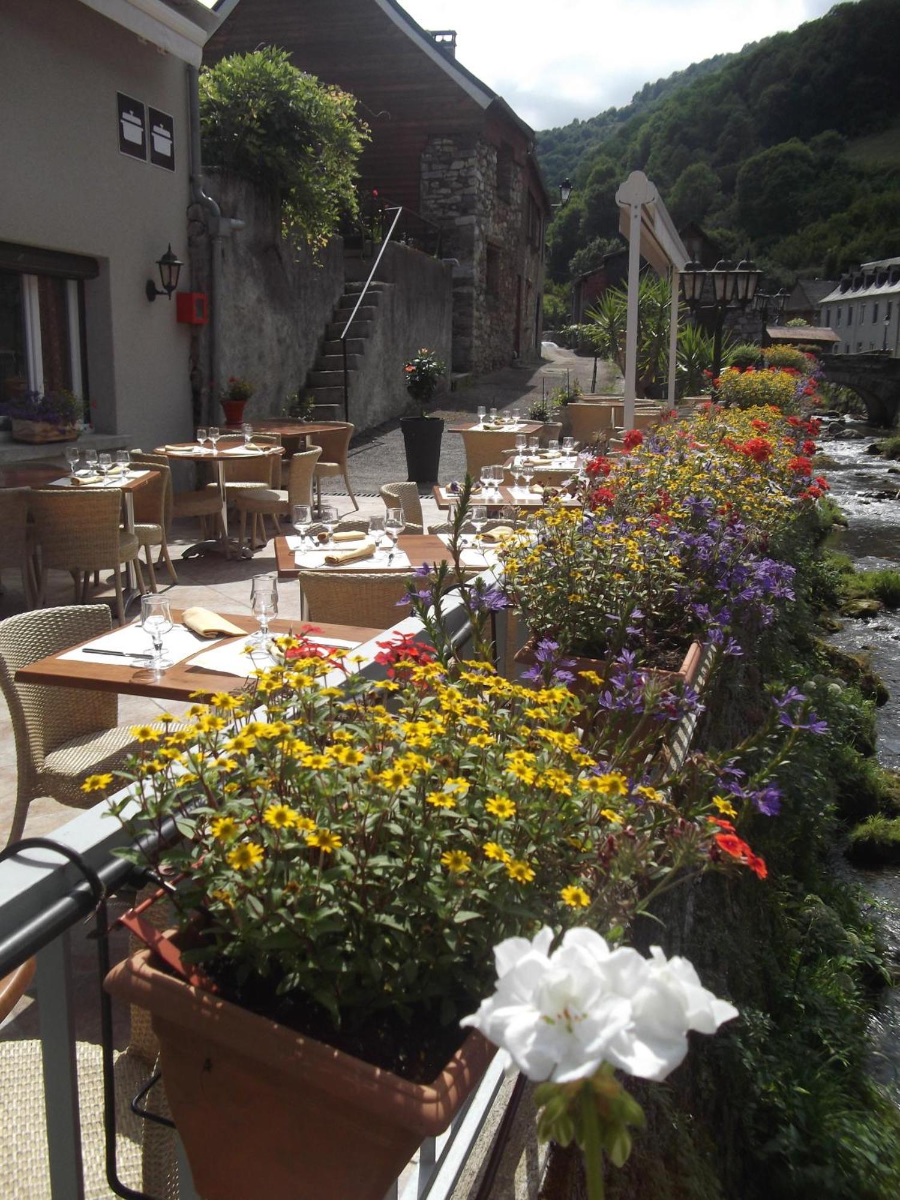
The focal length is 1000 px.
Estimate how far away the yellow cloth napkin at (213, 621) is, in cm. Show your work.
Opposite edges: (183, 611), (245, 635)
True size ≈ 20.4 cm
Size in the image = sqrt((245 - 183)^2 + (635 - 611)^2) = 66 px
Depth = focal length * true size / size in the image = 1000 * 20.4 / 66 = 309.1 cm
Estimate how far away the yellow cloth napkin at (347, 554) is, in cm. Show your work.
Opposite edges: (324, 563), (375, 547)
True size ≈ 21.4 cm
Size in the image = sqrt((375 - 324)^2 + (563 - 547)^2) = 53 px
Depth = focal length * true size / size in the image = 1000 * 21.4 / 53 = 403.8 cm
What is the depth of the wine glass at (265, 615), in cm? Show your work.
Opposite edges: (259, 575), (265, 647)
True size ≈ 19.8 cm
Size in the image = sqrt((265 - 259)^2 + (647 - 575)^2) = 72 px
Depth = focal length * true size / size in the image = 1000 * 19.8 / 72 = 275.0 cm
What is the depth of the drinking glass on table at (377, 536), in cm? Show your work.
Opposite edges: (375, 515), (377, 553)
True size ≈ 15.3 cm
Size in the image = sqrt((377 - 375)^2 + (553 - 515)^2) = 38 px
Depth = focal length * true size / size in the image = 1000 * 15.3 / 38 = 402.6 cm
